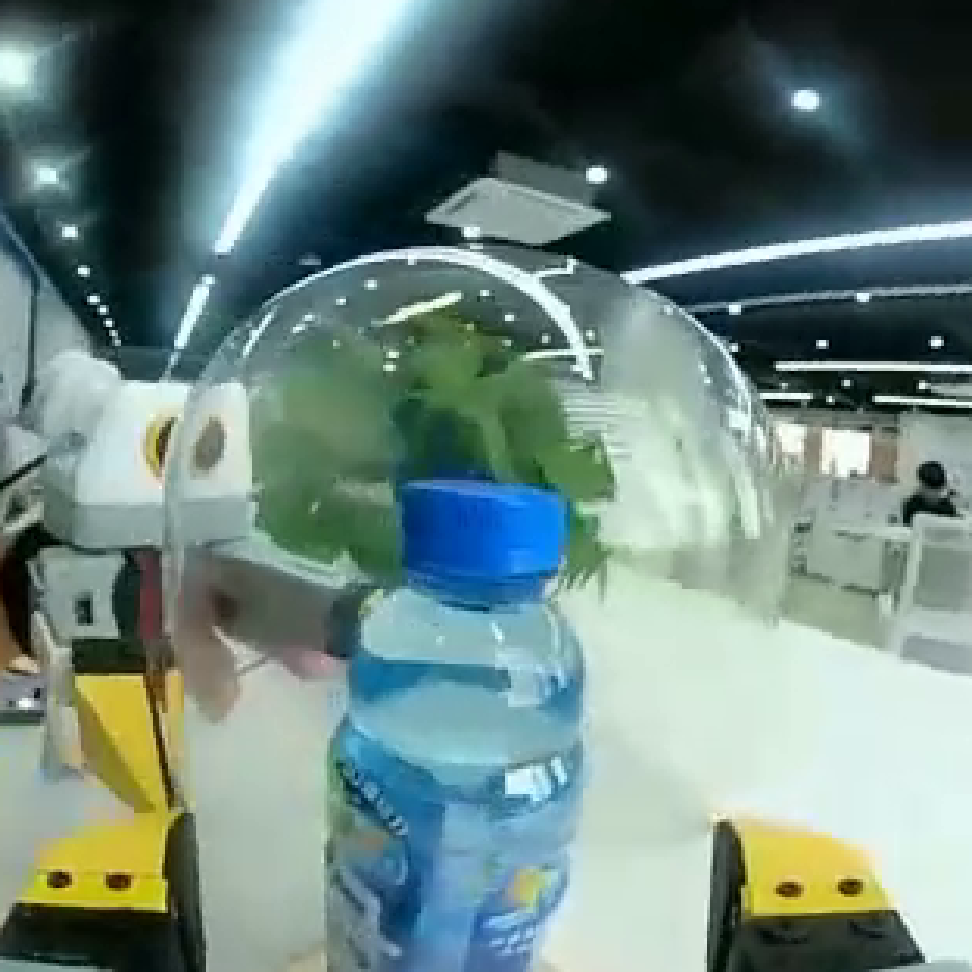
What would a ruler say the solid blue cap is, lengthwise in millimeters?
Roughly 38mm.
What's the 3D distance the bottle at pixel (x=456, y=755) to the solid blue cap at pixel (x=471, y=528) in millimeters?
Roughly 51mm.
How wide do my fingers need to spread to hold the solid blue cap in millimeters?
Roughly 22mm.
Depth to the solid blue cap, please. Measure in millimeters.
Roughly 146mm.
